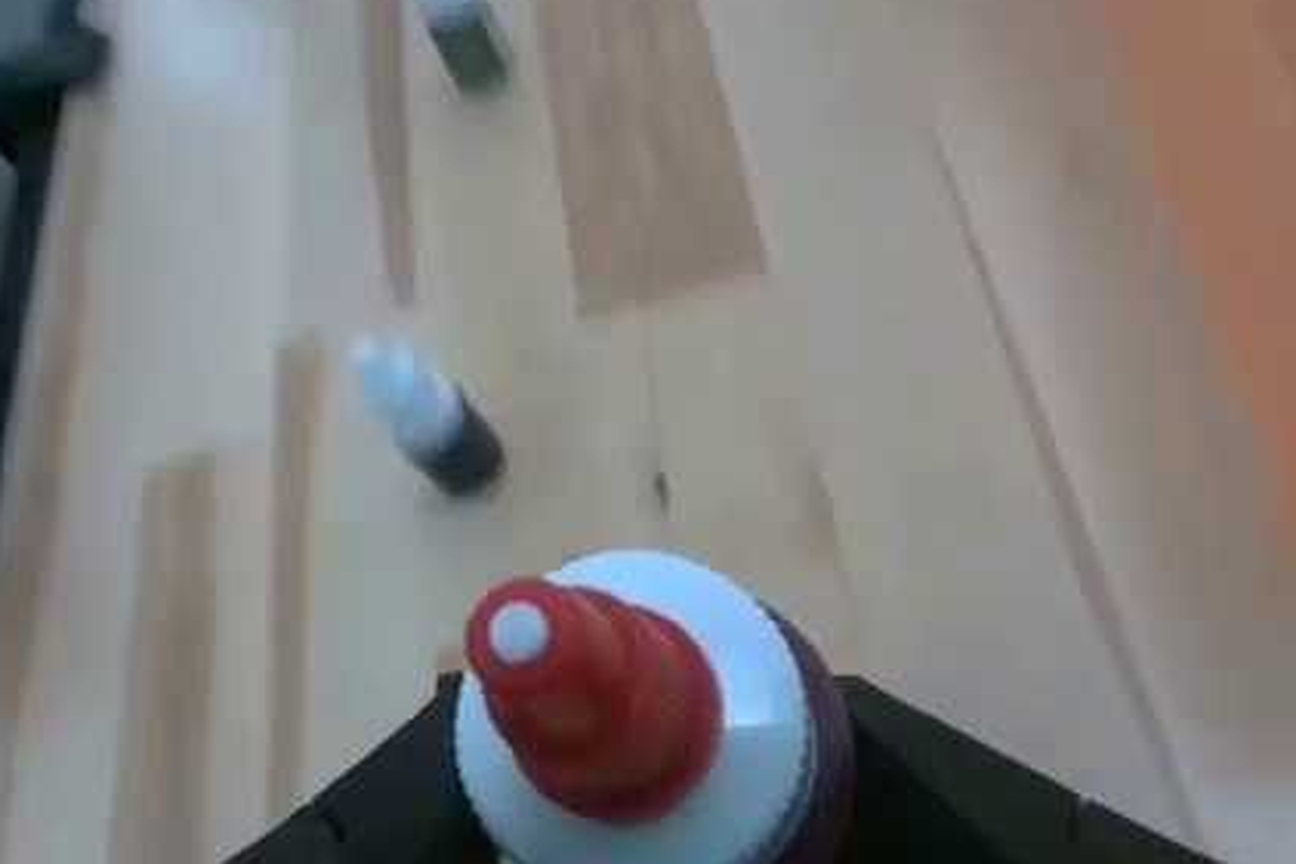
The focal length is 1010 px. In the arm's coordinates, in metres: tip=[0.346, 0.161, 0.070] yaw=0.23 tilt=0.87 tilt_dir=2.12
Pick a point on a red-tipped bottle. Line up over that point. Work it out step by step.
Red-tipped bottle: pixel (640, 717)
Going straight down, the gripper lands at: (662, 710)
Error right in the image: about 0.008 m, ignoring height (the point only appears left of the landing spot because of the viewpoint)
Error up in the image: about -0.011 m
Image right, in the arm's axes = (cos(yaw), sin(yaw)) = (cos(0.23), sin(0.23)) = (0.974, 0.228)
Image up, in the arm's axes = (-sin(yaw), cos(yaw)) = (-0.228, 0.974)
Move = error right * image right + error up * image up = 0.008 * (0.974, 0.228) + (-0.011) * (-0.228, 0.974) = (0.010, -0.009) m
New position = tip + move = (0.346, 0.161) + (0.010, -0.009) = (0.356, 0.152) m
Distance to move = sqrt(0.010^2 + (-0.009)^2) = 0.013 m
Lined up before moving (within 0.02 m)? 0.013 < 0.02, so yes
